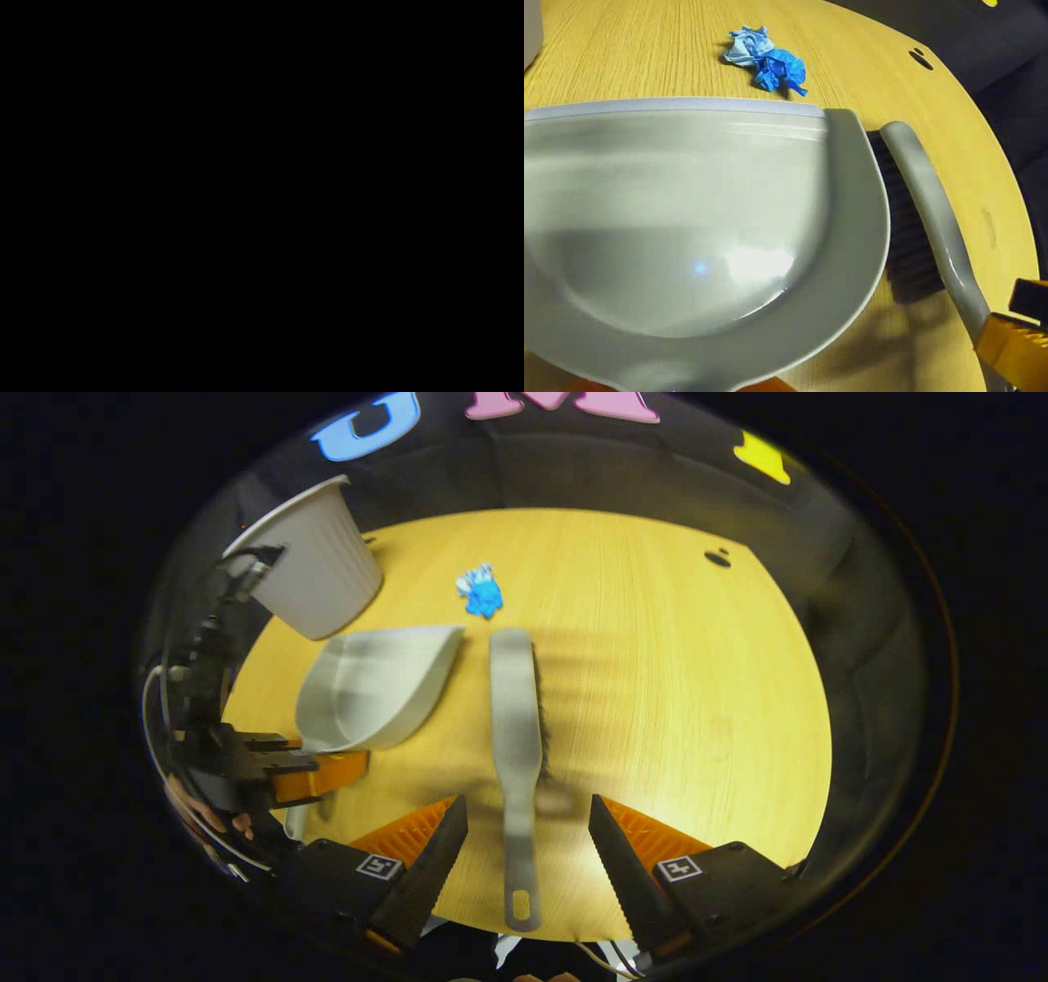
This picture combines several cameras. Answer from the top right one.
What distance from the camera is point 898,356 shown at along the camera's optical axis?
0.19m

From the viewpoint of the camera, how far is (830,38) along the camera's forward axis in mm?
351

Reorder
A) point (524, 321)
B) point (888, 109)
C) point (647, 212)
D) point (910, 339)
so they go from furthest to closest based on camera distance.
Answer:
point (888, 109)
point (910, 339)
point (647, 212)
point (524, 321)

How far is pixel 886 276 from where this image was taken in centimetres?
21.2

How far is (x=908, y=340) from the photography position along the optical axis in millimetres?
201

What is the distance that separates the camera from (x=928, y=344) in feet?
0.69

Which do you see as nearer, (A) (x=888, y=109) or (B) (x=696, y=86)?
(B) (x=696, y=86)

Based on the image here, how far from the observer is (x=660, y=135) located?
0.14 metres

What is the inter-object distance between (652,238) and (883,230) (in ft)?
0.35

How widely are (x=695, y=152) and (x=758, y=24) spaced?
242mm

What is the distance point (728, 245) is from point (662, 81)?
0.15 metres

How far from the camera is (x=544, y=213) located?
4.57 inches

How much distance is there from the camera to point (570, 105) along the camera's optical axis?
12.5 centimetres

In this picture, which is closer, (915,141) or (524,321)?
(524,321)

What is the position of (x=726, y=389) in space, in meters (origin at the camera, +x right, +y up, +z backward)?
(-0.015, -0.074, -0.086)

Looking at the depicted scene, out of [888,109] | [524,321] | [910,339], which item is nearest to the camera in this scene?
[524,321]

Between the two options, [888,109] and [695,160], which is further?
[888,109]

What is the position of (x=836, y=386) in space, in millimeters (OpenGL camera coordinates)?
(43, -129, -161)

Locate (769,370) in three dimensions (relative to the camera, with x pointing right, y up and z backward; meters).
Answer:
(-0.001, -0.071, -0.097)

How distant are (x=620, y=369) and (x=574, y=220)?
84 millimetres

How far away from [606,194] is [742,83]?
158 millimetres

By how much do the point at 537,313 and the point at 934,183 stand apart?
0.25 meters

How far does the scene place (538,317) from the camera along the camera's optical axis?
8.4 centimetres
